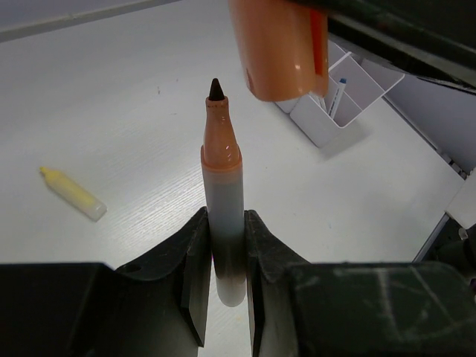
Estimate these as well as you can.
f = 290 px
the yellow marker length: 103 mm
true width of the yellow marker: 24 mm
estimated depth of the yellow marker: 375 mm
